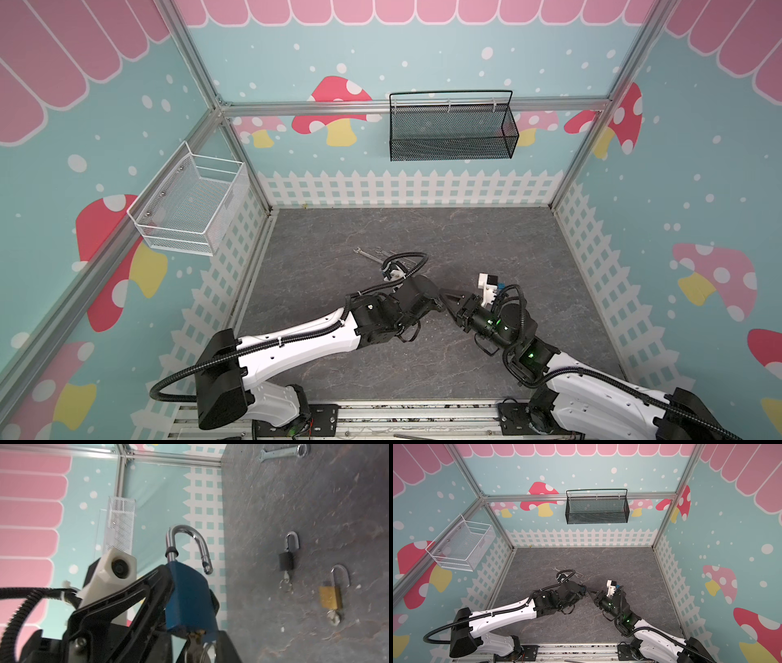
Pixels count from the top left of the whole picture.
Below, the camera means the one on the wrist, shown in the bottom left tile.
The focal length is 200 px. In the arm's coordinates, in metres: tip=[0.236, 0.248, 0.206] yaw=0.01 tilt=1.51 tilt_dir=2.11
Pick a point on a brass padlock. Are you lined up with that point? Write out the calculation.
Brass padlock: at (330, 597)
Spot straight below the gripper: (192, 645)
Gap right in the image: about -0.115 m (as if seen from straight overhead; perspective puts the point's pixel right of the landing spot)
Gap up in the image: about 0.058 m
Image right, in the arm's axes = (cos(yaw), sin(yaw)) = (cos(0.01), sin(0.01)) = (1.000, 0.010)
Image up, in the arm's axes = (-sin(yaw), cos(yaw)) = (-0.010, 1.000)
Move = gap right * image right + gap up * image up = -0.115 * (1.000, 0.010) + 0.058 * (-0.010, 1.000) = (-0.116, 0.057) m
Target = tip + move = (0.236, 0.248) + (-0.116, 0.057) = (0.120, 0.305) m
Length of the move = sqrt((-0.116)^2 + 0.057^2) = 0.129 m
Lined up (within 0.02 m)? 0.129 >= 0.02, so no
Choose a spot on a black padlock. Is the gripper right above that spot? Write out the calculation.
Black padlock: at (287, 561)
Spot straight below the gripper: (192, 645)
Gap right in the image: about -0.176 m (as if seen from straight overhead; perspective puts the point's pixel right of the landing spot)
Gap up in the image: about 0.132 m
Image right, in the arm's axes = (cos(yaw), sin(yaw)) = (cos(0.01), sin(0.01)) = (1.000, 0.010)
Image up, in the arm's axes = (-sin(yaw), cos(yaw)) = (-0.010, 1.000)
Move = gap right * image right + gap up * image up = -0.176 * (1.000, 0.010) + 0.132 * (-0.010, 1.000) = (-0.177, 0.130) m
Target = tip + move = (0.236, 0.248) + (-0.177, 0.130) = (0.059, 0.378) m
Length of the move = sqrt((-0.177)^2 + 0.130^2) = 0.220 m
Lined up (within 0.02 m)? 0.220 >= 0.02, so no
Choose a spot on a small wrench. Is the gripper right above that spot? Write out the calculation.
Small wrench: at (283, 451)
Spot straight below the gripper: (192, 645)
Gap right in the image: about -0.096 m (as if seen from straight overhead; perspective puts the point's pixel right of the landing spot)
Gap up in the image: about 0.296 m
Image right, in the arm's axes = (cos(yaw), sin(yaw)) = (cos(0.01), sin(0.01)) = (1.000, 0.010)
Image up, in the arm's axes = (-sin(yaw), cos(yaw)) = (-0.010, 1.000)
Move = gap right * image right + gap up * image up = -0.096 * (1.000, 0.010) + 0.296 * (-0.010, 1.000) = (-0.099, 0.295) m
Target = tip + move = (0.236, 0.248) + (-0.099, 0.295) = (0.137, 0.543) m
Length of the move = sqrt((-0.099)^2 + 0.295^2) = 0.311 m
Lined up (within 0.02 m)? 0.311 >= 0.02, so no
